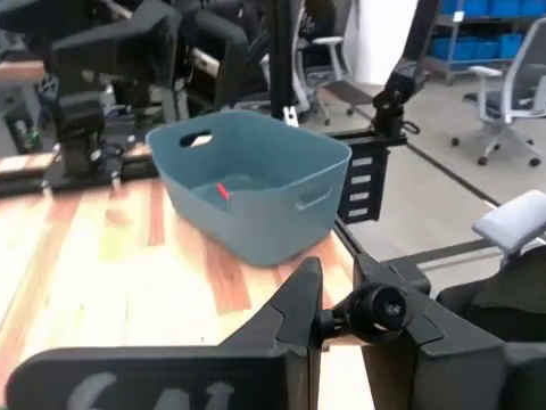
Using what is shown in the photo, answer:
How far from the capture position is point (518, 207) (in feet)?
2.52

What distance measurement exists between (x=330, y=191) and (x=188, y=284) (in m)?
0.21

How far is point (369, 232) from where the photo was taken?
206.2 centimetres

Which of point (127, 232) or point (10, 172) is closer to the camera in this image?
point (127, 232)

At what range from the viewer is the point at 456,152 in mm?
2950

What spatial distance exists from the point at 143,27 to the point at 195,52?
0.124ft

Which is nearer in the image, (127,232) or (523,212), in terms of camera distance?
(127,232)

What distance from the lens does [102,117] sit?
636 millimetres

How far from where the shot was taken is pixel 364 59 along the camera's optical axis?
4.29 metres

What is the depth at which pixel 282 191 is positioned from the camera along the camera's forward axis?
0.40 meters

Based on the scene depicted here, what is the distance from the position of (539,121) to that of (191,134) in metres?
4.11

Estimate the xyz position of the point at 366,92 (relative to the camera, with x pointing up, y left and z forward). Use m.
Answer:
(1.311, -1.102, 4.239)

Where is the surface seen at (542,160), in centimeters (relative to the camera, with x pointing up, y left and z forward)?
(35.9, -214.2, 275.1)

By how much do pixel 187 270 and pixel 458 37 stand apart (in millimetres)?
5307

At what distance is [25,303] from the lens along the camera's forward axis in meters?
0.44

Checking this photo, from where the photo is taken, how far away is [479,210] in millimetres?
2202

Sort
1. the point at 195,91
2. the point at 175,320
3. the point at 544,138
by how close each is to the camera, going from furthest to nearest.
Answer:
the point at 544,138
the point at 175,320
the point at 195,91

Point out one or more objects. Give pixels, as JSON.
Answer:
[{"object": "teal bin", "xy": [247, 183]}]
